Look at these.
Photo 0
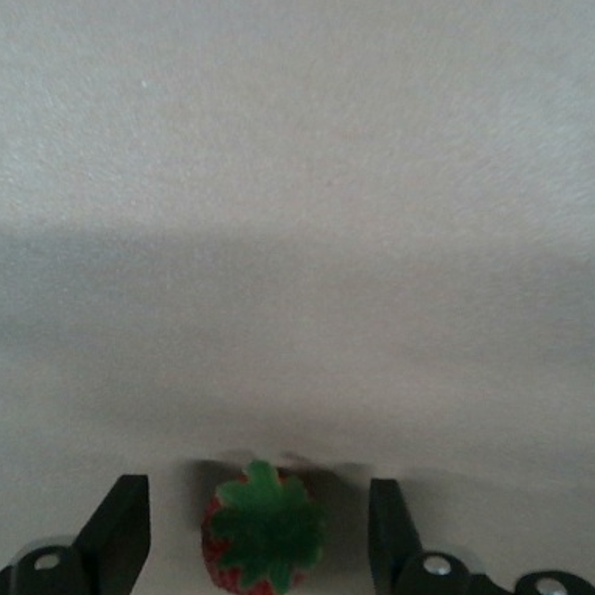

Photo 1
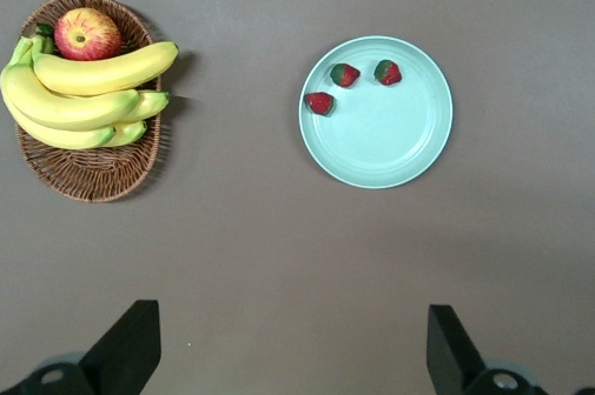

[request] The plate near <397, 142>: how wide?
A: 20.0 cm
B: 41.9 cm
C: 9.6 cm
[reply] A
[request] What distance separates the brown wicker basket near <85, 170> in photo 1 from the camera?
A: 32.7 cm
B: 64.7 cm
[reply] B
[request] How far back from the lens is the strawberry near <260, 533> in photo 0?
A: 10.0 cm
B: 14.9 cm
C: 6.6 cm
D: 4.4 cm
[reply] B
